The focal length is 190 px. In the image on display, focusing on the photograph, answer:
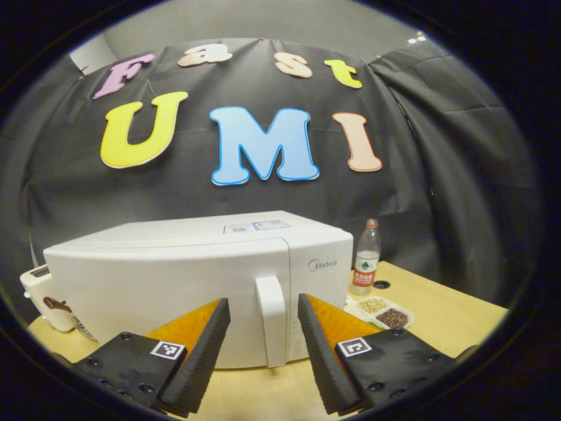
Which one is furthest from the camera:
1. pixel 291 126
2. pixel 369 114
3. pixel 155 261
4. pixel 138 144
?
pixel 369 114

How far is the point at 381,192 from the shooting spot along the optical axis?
687 mm

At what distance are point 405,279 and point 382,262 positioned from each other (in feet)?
0.563

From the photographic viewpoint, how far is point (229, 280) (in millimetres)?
150

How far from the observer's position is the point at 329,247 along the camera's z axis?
7.06 inches

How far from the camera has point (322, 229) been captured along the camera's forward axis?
21.5 centimetres

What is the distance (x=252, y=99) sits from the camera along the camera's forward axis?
0.570m

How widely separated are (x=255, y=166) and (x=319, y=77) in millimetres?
637

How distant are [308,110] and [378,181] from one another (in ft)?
1.396

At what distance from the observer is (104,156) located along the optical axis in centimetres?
39.3

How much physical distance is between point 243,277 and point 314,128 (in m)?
0.657

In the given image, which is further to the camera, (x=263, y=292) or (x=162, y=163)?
(x=162, y=163)

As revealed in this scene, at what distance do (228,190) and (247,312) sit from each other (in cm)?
44.5

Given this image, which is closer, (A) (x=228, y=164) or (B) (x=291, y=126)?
(A) (x=228, y=164)

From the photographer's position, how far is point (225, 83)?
541mm

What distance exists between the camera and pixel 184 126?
499 mm

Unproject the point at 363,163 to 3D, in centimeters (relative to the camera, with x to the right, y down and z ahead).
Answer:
(33.8, -21.2, 67.8)

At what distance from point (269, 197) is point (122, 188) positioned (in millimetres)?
483

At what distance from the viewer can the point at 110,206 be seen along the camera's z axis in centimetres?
41.1

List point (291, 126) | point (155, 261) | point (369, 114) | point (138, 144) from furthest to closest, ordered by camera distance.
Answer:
point (369, 114) > point (291, 126) > point (138, 144) > point (155, 261)

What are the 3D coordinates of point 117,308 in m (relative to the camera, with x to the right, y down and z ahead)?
(-0.178, 0.126, 0.120)

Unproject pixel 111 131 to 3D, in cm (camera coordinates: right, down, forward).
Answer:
(-58.9, -33.2, 40.0)
